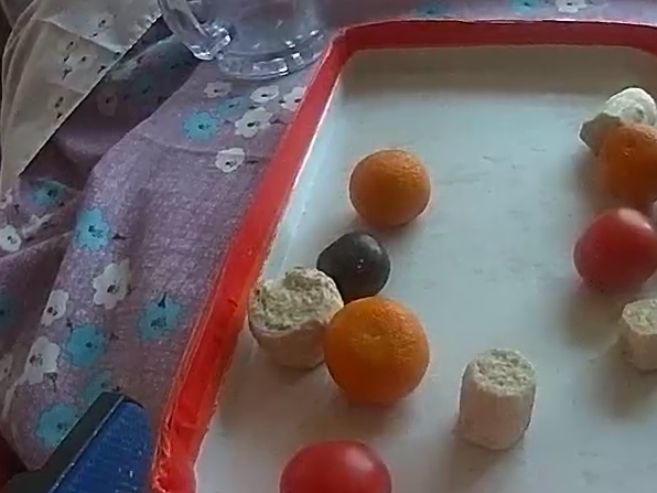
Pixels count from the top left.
- For the orange seen at [378, 355], is its width over 20 mm?
- Yep
- Q: distance between the red-rimmed white tray seen at [605, 490] and the orange seen at [378, 355], in millimeters? Tell me briefly.
- 86 mm or so.
